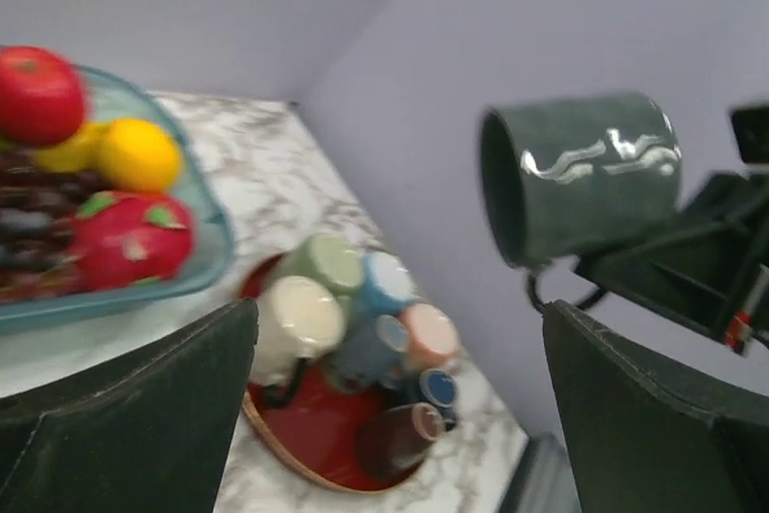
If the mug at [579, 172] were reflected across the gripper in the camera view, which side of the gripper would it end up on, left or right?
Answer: left
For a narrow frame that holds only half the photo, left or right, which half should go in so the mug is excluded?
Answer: left
